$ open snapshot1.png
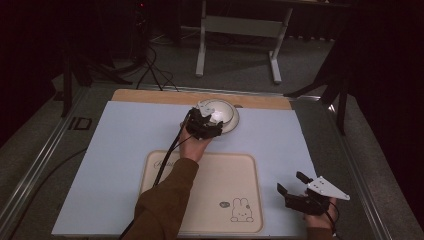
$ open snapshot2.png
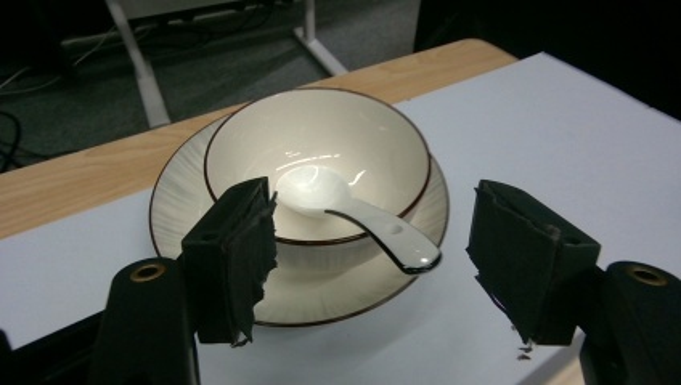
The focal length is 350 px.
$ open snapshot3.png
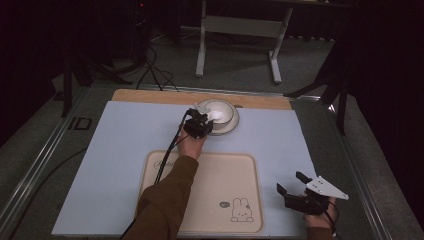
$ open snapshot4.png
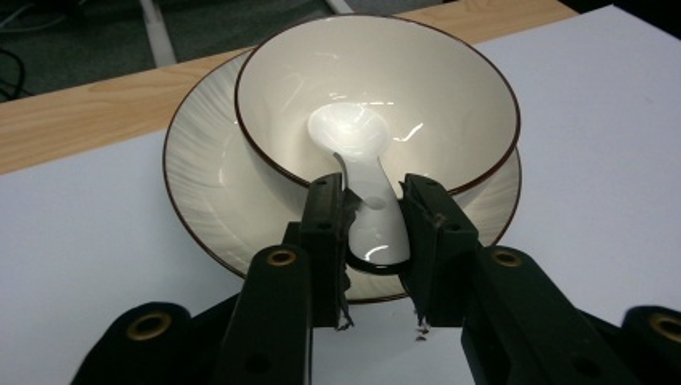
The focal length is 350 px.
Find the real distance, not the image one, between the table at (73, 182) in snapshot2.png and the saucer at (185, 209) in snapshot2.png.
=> Roughly 5.5 inches.
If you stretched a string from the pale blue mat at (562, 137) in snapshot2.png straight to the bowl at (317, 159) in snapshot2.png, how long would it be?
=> Roughly 9.1 inches.
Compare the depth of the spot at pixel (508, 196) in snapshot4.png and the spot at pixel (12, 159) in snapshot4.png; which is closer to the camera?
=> The spot at pixel (508, 196) in snapshot4.png.
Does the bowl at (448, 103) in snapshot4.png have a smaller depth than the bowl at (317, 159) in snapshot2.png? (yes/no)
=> Yes.
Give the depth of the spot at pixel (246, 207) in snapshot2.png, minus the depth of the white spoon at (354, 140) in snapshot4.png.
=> -3.5 inches.
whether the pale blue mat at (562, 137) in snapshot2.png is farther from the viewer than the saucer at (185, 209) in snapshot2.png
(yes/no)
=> Yes.
